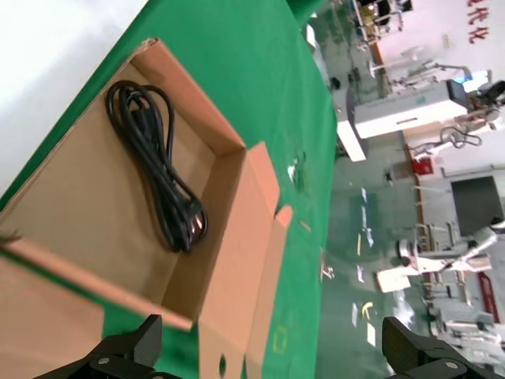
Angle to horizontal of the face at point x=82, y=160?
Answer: 4 deg
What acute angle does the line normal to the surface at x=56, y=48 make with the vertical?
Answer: 1 deg
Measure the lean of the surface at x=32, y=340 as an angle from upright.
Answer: 70 deg
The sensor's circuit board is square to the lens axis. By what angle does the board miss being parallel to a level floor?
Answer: 57 deg
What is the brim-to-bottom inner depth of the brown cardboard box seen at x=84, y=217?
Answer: 0.054 meters
